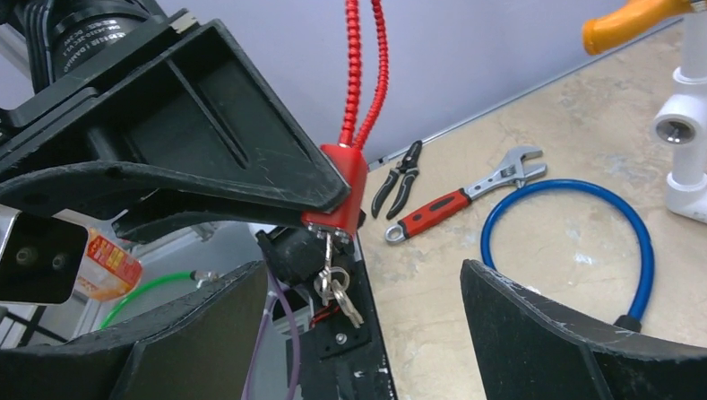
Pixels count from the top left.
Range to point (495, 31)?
649 millimeters
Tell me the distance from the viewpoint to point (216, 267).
696 millimeters
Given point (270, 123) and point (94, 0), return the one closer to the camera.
point (270, 123)
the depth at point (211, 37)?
144 millimeters
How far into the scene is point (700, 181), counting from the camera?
371 millimeters
